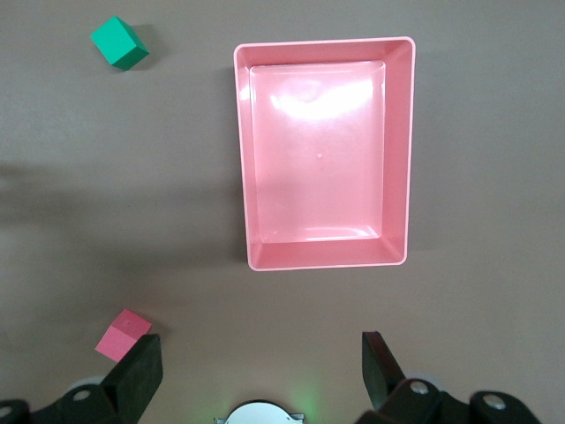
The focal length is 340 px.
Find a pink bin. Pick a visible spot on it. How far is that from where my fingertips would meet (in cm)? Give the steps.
Where the fingertips would meet: at (262, 337), depth ≈ 16.4 cm
Pink bin: at (324, 106), depth ≈ 55.5 cm
Forward = object depth - fingertip depth = 55.5 - 16.4 = 39.1 cm
Right of the fingertips ≈ 7.6 cm
Down from the fingertips ≈ -23.4 cm
Distance = √(forward² + right² + down²) = √(39.1² + 7.6² + (-23.4)²) = 46.2 cm
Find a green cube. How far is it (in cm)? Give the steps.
Position in the image: (115, 39)
Opposite edges: (104, 55), (134, 32)
Size in pixels = √((134 - 104)² + (55 - 32)²) = 38 px
Actual size ≈ 5.6 cm
Depth = focal length · actual size / size in pixels = 340 · 5.6 / 38 = 50.1 cm
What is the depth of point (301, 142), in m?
0.571
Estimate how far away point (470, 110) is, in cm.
55.7
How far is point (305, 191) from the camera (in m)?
0.592
